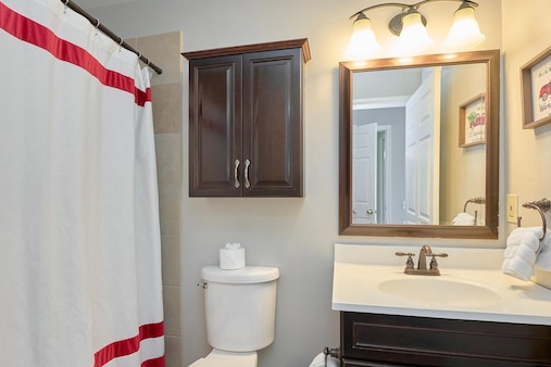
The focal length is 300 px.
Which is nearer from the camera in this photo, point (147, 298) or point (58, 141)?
point (58, 141)

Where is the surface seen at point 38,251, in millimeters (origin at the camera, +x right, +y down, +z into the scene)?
(-793, 229, 1016)

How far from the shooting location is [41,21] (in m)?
1.07

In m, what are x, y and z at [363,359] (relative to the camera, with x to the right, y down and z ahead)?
(0.29, 0.58, 0.96)

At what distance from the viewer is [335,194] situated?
1.55m

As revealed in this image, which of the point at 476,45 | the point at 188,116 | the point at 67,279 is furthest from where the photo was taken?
the point at 188,116

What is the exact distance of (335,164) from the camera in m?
1.55

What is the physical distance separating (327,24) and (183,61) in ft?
2.73

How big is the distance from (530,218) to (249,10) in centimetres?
168

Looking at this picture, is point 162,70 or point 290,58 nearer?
point 290,58

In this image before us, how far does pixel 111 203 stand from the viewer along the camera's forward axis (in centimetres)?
133

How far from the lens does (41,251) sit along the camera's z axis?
1.02m

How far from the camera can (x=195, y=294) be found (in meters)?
1.71

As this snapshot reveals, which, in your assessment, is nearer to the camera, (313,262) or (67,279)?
(67,279)

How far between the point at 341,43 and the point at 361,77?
8.1 inches

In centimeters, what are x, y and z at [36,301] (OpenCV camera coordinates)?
(-80, 40, 101)

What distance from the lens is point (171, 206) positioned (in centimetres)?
174

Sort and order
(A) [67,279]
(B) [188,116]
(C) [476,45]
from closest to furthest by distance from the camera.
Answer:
(A) [67,279] → (C) [476,45] → (B) [188,116]

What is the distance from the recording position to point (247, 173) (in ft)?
4.87

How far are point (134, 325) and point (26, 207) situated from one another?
70cm

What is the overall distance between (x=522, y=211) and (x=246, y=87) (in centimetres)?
135

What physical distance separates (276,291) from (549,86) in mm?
1443

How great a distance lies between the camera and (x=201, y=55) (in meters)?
1.55
